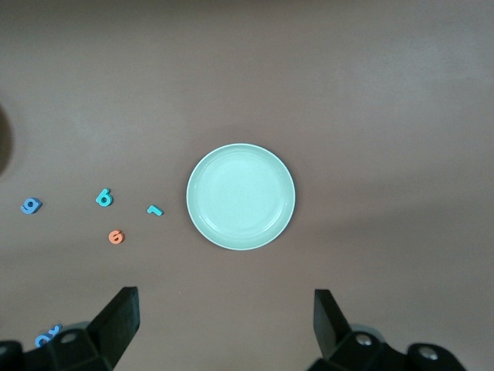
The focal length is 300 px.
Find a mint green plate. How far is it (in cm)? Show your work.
Pixel: (241, 188)
Opposite edges: (187, 197), (295, 197)
Apparent size = 295 - 187 = 108 px
Real size ~ 19.9 cm
Distance from the camera = focal length * real size / apparent size = 300 * 19.9 / 108 = 55.3 cm
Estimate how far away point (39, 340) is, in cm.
60.7
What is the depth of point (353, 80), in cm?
54.7
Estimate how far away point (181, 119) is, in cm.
55.3
